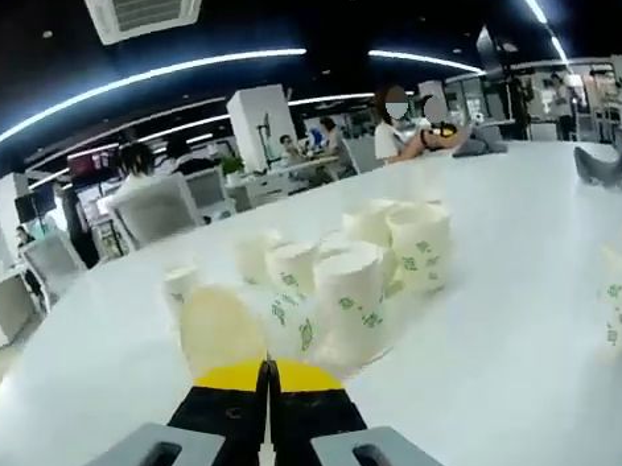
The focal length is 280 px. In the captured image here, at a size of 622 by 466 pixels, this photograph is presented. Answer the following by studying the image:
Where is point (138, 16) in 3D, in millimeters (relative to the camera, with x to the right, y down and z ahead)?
(-1345, -1816, 1445)

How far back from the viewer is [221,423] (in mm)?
63

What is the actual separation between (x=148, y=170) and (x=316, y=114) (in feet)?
13.432

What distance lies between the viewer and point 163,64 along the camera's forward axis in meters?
2.736

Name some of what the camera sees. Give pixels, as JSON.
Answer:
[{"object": "glossy white table", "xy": [515, 338]}]

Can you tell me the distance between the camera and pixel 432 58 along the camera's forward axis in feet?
13.610

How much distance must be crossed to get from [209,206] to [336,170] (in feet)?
5.986

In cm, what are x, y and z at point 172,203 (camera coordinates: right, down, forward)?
(-64.0, -13.7, 118.1)

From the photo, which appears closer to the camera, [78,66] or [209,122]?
[78,66]

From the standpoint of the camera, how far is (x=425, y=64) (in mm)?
4326

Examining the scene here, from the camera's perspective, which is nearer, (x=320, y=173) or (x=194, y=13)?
(x=194, y=13)

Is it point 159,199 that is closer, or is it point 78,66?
point 159,199

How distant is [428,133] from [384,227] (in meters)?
1.374

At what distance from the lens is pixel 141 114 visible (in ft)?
13.114

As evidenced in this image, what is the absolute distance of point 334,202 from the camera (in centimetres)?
80.4

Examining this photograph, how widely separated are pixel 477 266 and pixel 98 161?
2877mm

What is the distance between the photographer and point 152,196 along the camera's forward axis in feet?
3.676

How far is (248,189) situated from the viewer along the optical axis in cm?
256.5
